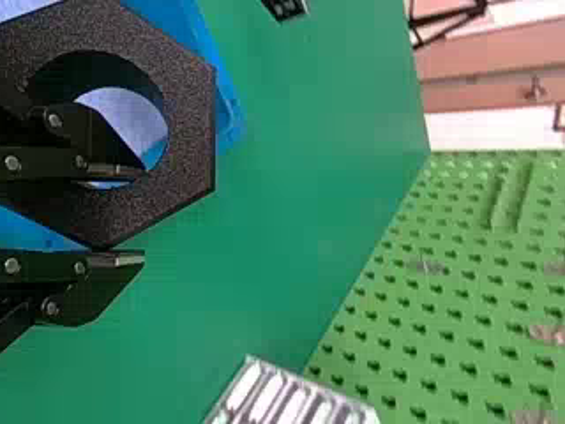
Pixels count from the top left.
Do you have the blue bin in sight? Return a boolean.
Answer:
True
